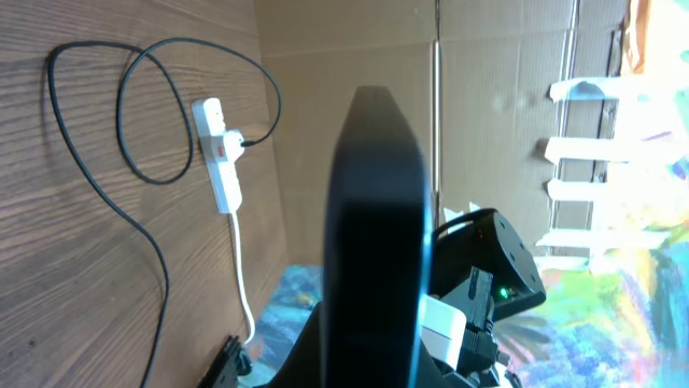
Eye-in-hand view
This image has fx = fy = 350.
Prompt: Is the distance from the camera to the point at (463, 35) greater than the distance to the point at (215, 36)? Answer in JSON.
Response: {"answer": true}

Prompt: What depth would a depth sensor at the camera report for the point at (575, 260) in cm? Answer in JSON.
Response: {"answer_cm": 98.3}

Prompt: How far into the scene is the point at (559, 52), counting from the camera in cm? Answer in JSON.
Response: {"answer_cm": 82.2}

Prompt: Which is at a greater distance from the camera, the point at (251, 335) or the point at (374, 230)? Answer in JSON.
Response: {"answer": "point at (251, 335)"}

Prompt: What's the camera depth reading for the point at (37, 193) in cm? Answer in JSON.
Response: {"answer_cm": 31.8}

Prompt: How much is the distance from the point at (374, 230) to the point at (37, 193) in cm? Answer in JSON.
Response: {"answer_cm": 39.3}

